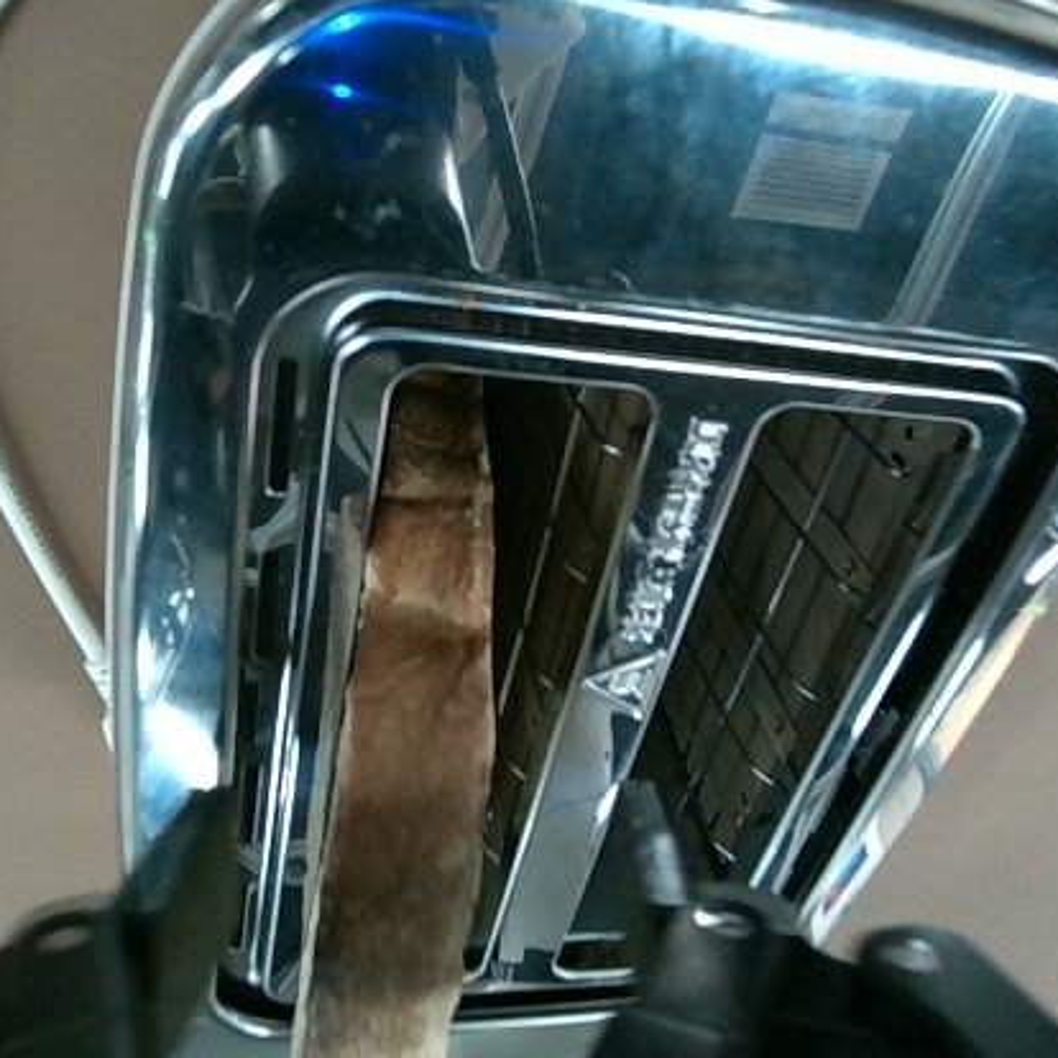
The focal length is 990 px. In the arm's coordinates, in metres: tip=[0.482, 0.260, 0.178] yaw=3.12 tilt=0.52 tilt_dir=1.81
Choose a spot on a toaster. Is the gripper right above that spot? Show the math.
Toaster: at (808, 241)
Spot straight below the gripper: (372, 335)
Error right in the picture ≈ 0.052 m
Error up in the picture ≈ 0.097 m
Picture right, in the arm's axes = (cos(yaw), sin(yaw)) = (cos(3.12), sin(3.12)) = (-1.000, 0.022)
Picture up, in the arm's axes = (-sin(yaw), cos(yaw)) = (-0.022, -1.000)
Move = error right × picture right + error up × picture up = 0.052 × (-1.000, 0.022) + 0.097 × (-0.022, -1.000) = (-0.054, -0.096) m
Goal = tip + move = (0.482, 0.260) + (-0.054, -0.096) = (0.428, 0.164) m
Distance to move = √((-0.054)² + (-0.096)²) = 0.110 m
Lined up (within 0.02 m)? 0.110 ≥ 0.02, so no
